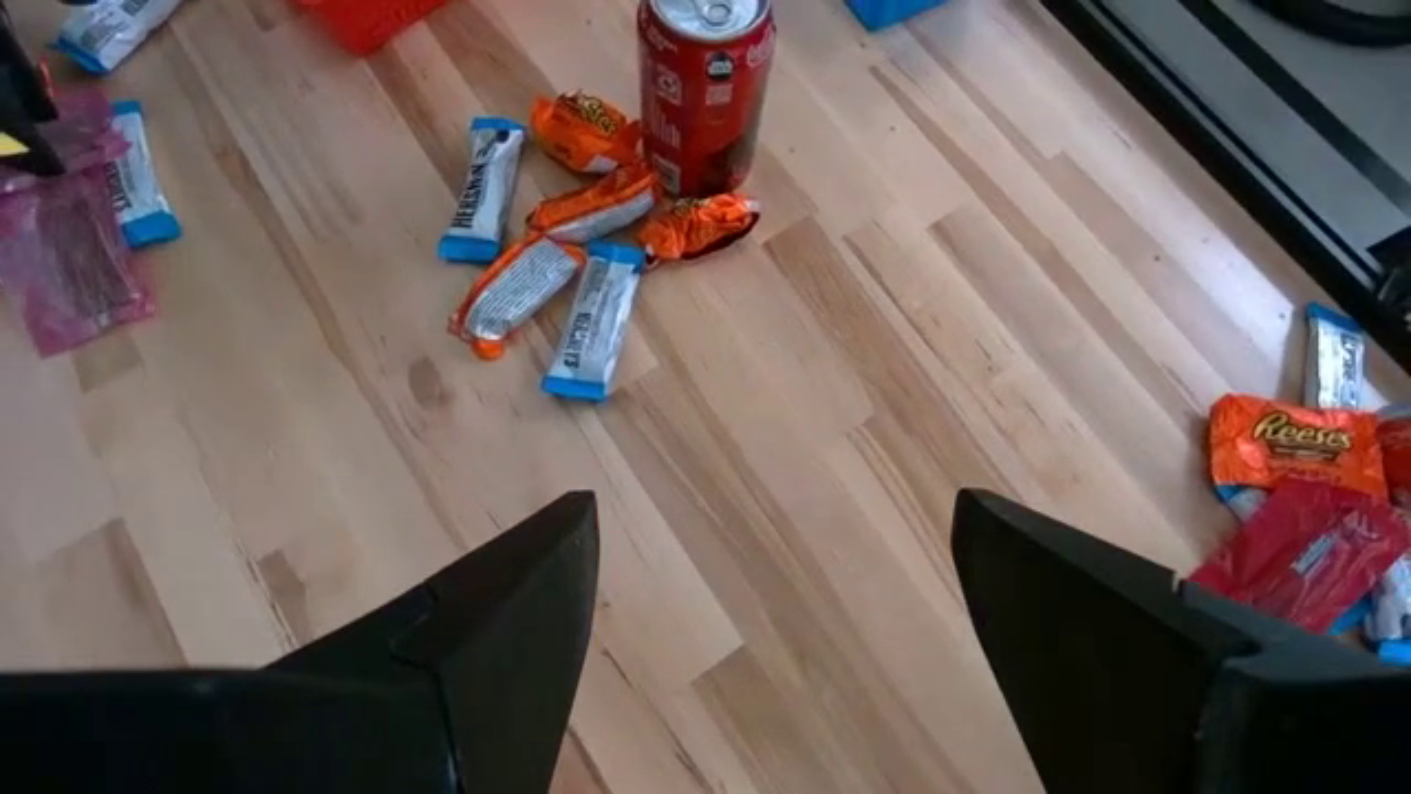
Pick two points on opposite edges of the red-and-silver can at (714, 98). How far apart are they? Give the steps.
Real size ≈ 5.9 cm
Edge pixels: (642, 98), (763, 98)
Apparent size = 763 - 642 = 121 px
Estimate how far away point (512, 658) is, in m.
0.071
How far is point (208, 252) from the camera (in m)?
0.393
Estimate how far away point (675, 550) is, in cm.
36.1
